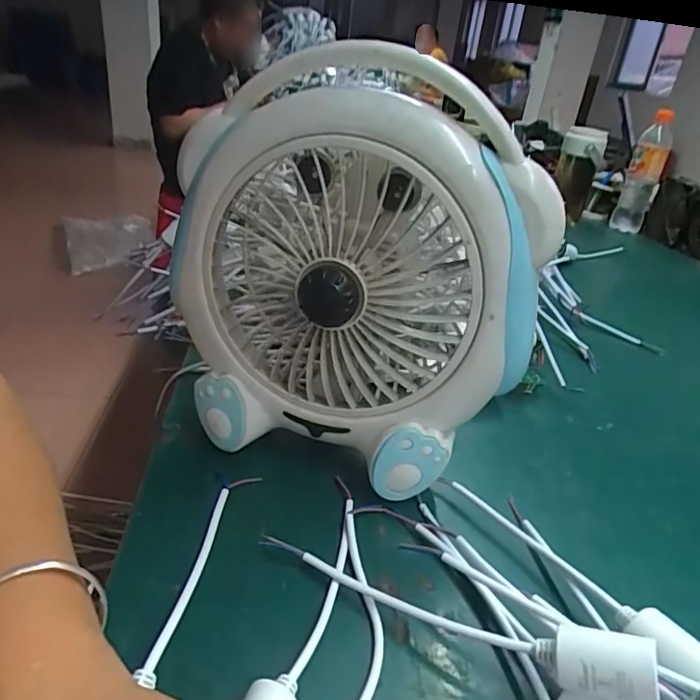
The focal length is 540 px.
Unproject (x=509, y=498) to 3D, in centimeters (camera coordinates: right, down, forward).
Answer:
(12.1, 11.2, 40.6)

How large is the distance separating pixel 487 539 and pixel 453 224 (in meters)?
0.217

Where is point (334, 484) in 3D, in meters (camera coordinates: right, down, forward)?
(-0.011, 0.098, 0.391)

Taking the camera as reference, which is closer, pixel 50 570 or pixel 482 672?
pixel 50 570

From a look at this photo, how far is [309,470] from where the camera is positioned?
0.402m

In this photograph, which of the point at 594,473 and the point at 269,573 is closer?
the point at 269,573

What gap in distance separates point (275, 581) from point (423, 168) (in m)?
0.256

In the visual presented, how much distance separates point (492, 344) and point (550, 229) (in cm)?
7.4

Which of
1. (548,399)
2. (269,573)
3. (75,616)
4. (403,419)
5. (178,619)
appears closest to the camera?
(75,616)

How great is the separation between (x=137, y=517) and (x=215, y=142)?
0.799 ft

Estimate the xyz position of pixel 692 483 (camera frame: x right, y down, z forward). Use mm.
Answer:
(286, 111, 447)

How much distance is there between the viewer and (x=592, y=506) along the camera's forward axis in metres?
0.401

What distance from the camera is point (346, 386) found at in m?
0.381

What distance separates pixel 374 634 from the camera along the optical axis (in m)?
0.292

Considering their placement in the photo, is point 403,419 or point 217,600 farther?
point 403,419

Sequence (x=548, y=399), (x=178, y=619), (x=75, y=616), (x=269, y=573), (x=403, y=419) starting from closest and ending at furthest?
(x=75, y=616) → (x=178, y=619) → (x=269, y=573) → (x=403, y=419) → (x=548, y=399)

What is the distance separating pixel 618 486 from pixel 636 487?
0.017 m

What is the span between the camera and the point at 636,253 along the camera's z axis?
1017 mm

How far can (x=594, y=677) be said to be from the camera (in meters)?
0.242

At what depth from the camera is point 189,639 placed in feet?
0.929

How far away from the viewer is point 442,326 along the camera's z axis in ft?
1.109

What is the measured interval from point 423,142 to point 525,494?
0.885ft

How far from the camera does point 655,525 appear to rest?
397mm
